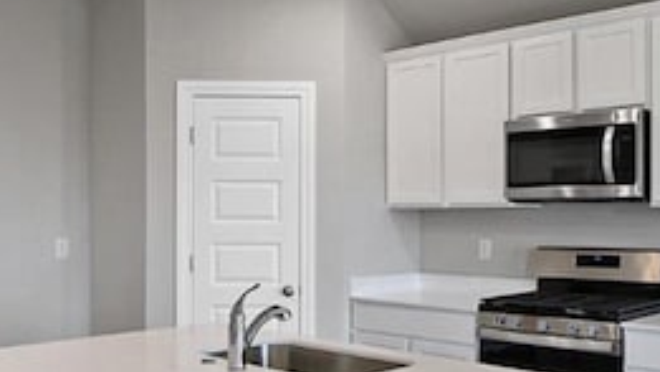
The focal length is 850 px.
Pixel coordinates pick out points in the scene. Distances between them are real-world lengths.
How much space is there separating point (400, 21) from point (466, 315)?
1876mm

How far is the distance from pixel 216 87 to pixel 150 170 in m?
0.58

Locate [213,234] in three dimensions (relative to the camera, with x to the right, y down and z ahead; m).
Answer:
(-0.63, 0.27, 4.71)

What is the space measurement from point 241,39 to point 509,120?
1.54m

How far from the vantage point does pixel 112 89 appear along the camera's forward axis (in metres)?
5.06

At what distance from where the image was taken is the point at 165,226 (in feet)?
15.4

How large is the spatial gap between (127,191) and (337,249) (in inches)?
48.3

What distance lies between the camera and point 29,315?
4950 millimetres

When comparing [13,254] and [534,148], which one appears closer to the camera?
[534,148]

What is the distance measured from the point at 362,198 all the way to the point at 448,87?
779mm

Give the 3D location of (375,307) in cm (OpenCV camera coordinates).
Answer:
(25, 67, 459)

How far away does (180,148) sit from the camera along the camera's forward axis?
4731 millimetres

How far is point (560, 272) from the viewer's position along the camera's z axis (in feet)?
14.2

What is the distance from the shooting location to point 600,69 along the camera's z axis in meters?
3.95

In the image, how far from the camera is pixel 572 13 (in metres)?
4.41

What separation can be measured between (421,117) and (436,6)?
2.06 feet

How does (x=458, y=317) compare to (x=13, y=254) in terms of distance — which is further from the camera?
(x=13, y=254)

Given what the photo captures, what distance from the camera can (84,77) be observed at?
17.3 feet

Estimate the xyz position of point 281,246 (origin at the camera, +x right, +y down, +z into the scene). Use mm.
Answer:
(-260, 343, 4697)

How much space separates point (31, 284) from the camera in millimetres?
4967
